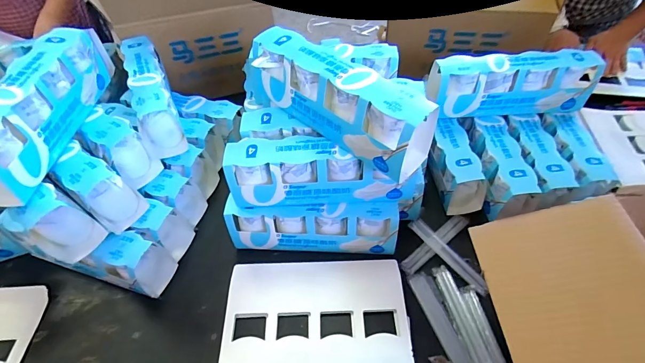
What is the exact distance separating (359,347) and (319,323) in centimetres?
6.6

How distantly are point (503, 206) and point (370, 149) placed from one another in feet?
0.94

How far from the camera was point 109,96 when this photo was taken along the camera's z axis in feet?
2.63

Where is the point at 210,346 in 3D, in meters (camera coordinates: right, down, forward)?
(-0.163, 0.240, 0.509)

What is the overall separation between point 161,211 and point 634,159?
87.1cm

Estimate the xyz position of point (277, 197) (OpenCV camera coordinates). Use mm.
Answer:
(-66, 24, 519)

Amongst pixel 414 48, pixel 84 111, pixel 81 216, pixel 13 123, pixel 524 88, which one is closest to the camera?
pixel 13 123

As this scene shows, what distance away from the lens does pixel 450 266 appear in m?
0.56

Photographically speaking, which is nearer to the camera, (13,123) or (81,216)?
(13,123)

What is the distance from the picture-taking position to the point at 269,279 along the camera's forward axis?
1.799 ft

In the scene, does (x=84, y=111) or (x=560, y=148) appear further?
(x=560, y=148)

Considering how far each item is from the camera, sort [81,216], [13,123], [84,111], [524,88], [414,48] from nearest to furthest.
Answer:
[13,123], [81,216], [84,111], [524,88], [414,48]

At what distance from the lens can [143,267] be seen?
1.728 ft

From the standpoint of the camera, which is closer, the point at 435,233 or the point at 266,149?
the point at 266,149

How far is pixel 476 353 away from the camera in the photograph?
47.7 cm

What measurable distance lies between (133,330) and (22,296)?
19.8cm

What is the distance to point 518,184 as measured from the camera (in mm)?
547

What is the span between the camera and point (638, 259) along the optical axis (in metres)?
0.35

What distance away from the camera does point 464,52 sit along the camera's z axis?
727 millimetres

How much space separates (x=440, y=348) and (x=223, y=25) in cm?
71.7

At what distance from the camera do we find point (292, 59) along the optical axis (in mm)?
452

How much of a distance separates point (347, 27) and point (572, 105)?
209.5 cm

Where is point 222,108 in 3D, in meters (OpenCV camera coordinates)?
(-0.200, -0.146, 0.696)
